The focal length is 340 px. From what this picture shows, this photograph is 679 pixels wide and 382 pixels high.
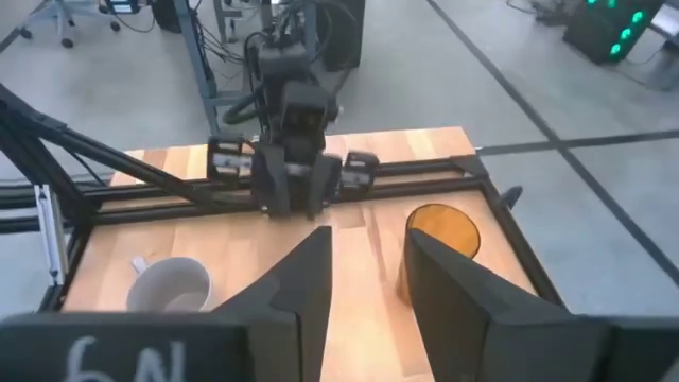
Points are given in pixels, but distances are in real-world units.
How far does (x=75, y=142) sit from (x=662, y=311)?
203.3cm

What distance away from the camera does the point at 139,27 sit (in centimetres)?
293.7

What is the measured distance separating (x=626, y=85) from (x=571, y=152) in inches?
45.35

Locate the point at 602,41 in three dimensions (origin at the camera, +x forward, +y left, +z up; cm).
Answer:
(278.8, -214.7, 122.0)

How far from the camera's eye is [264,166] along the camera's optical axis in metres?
0.349

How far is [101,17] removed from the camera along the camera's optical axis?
3072 mm

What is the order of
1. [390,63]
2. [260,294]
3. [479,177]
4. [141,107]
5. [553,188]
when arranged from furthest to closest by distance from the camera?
[390,63], [141,107], [553,188], [479,177], [260,294]

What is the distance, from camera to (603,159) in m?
2.044

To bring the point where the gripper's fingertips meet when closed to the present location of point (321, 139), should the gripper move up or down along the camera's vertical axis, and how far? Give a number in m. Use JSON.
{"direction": "up", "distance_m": 0.078}

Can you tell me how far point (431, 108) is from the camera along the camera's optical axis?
7.597 ft

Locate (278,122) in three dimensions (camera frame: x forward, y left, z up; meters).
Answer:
(0.386, 0.068, 0.077)

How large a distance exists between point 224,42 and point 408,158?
2381mm

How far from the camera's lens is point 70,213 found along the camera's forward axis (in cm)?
55.4

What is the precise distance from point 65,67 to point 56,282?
2.772 m

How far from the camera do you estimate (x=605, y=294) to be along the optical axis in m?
1.461

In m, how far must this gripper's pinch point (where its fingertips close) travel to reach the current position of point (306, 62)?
0.333

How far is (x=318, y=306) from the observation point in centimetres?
8.2

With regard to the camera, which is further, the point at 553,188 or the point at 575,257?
the point at 553,188

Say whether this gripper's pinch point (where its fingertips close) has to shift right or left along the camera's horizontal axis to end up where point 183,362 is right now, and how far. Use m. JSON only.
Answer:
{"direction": "left", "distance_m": 0.027}

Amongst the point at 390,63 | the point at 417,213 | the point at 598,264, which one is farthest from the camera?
the point at 390,63

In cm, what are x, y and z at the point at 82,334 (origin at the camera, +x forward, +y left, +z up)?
(3.5, 2.7, -1.5)

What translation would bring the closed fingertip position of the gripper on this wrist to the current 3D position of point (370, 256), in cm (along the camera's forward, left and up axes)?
(46.6, -4.1, -9.0)

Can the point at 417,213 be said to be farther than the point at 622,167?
No

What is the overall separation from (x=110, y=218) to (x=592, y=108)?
2900 mm

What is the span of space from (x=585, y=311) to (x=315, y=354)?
1.735 metres

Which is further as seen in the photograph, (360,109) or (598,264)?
(360,109)

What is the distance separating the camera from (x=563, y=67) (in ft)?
9.132
